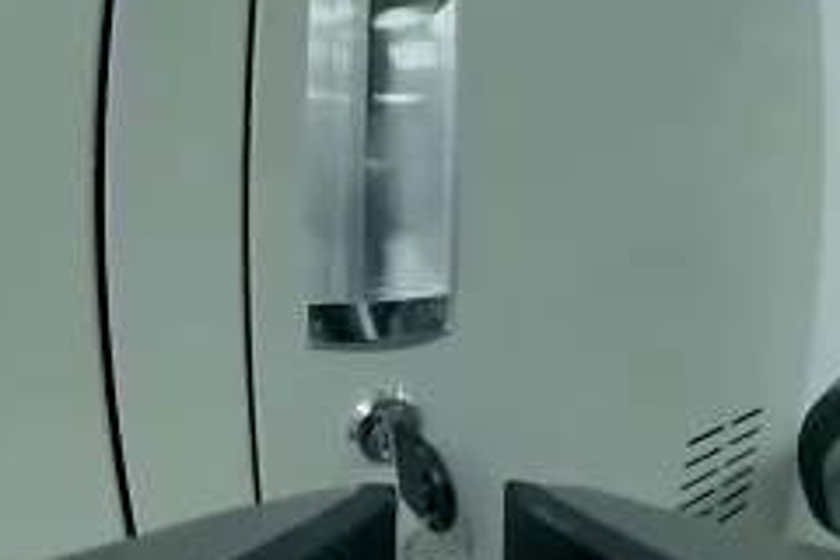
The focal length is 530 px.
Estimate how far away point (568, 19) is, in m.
0.164
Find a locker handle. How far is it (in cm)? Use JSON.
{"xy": [383, 138], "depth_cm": 13.5}
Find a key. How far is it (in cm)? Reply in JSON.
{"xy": [414, 474], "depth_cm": 13.4}
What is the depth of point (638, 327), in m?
0.191
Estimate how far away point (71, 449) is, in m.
0.100
